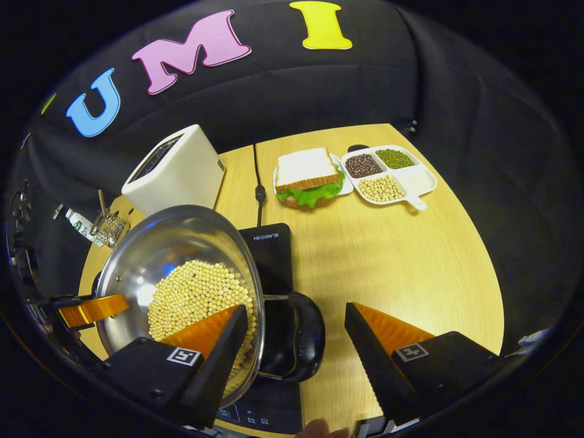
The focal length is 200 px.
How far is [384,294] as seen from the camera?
20.0 cm

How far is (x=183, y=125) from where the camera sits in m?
0.542

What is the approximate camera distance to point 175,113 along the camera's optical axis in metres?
0.495

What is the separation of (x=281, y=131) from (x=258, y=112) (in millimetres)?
121

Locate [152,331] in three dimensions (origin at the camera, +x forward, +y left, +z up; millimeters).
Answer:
(163, 180, -163)

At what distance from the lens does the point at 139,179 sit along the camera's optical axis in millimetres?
250

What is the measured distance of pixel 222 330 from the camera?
3.97 inches

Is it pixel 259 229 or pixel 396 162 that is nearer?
pixel 259 229

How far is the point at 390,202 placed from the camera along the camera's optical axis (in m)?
0.266

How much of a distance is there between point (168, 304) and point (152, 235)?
0.339 feet

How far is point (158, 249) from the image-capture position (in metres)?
0.218

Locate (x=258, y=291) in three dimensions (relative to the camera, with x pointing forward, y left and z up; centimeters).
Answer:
(12.5, 2.3, -5.5)

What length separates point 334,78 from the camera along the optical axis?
18.71 inches

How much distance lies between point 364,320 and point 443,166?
0.852m

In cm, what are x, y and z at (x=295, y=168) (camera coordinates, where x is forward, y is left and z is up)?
(32.9, -0.7, 9.9)

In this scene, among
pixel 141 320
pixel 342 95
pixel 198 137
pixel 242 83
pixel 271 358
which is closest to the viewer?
pixel 271 358

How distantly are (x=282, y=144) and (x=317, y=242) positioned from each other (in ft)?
1.138

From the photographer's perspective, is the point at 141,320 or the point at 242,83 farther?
the point at 242,83

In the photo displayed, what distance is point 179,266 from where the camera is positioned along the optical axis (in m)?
0.222

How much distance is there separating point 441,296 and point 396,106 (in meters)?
0.756

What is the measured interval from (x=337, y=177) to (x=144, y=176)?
12.31 inches

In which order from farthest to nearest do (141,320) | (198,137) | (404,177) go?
(198,137)
(404,177)
(141,320)

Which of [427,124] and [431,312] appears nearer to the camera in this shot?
[431,312]
